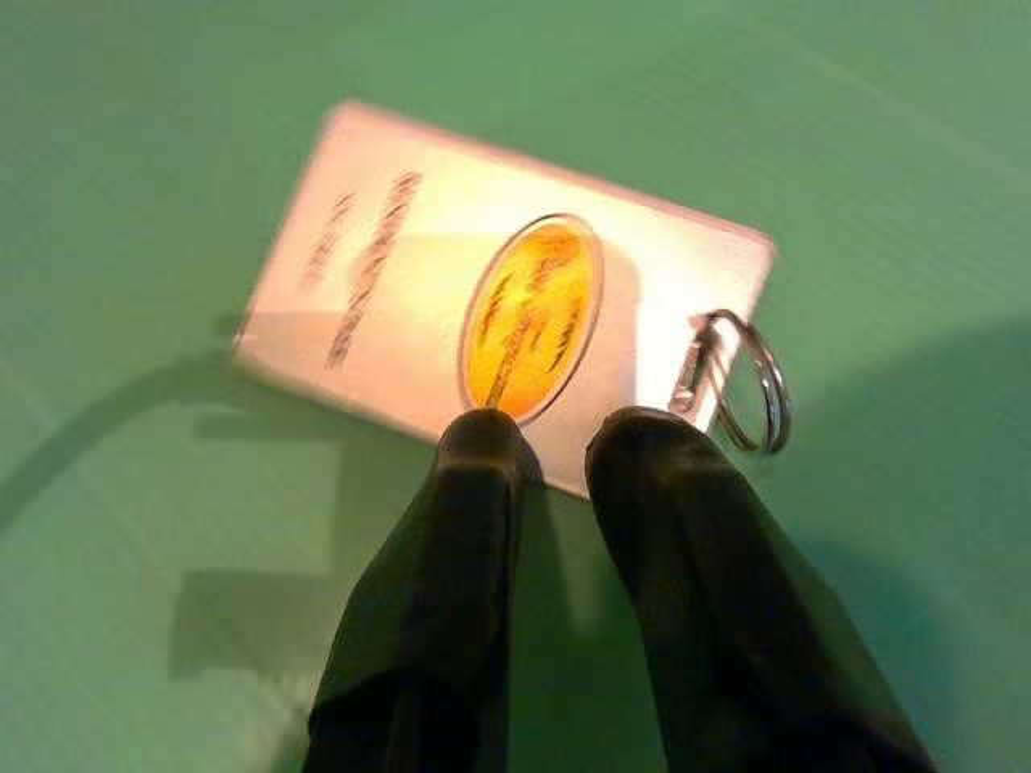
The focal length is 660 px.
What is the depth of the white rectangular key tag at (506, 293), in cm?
11.7
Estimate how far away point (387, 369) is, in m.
0.110
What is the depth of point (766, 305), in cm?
11.2
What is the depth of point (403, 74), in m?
0.131
